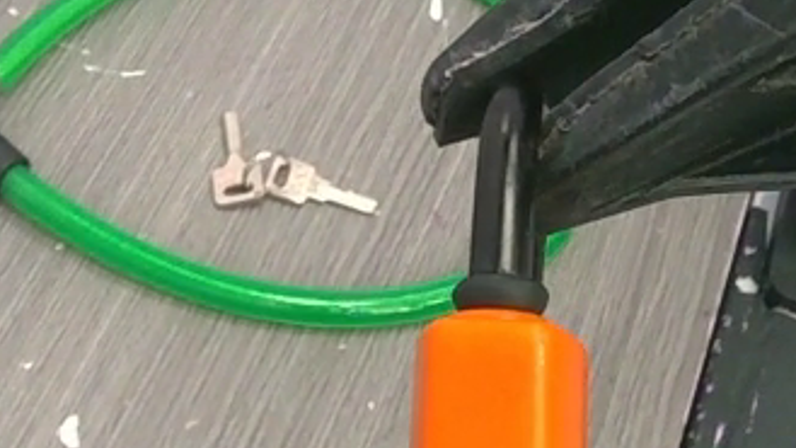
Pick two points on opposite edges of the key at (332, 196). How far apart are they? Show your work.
True size ≈ 4.1 cm
Opposite edges: (270, 171), (373, 213)
Apparent size = sqrt((373 - 270)^2 + (213 - 171)^2) = 111 px
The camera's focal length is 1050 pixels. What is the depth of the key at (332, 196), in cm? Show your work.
Depth = focal length * true size / apparent size = 1050 * 4.1 / 111 = 38.8 cm
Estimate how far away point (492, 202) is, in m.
0.118
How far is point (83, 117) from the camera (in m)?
0.378
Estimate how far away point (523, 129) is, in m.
0.121
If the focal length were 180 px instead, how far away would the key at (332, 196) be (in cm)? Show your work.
Depth = focal length * true size / apparent size = 180 * 4.1 / 111 = 6.6 cm
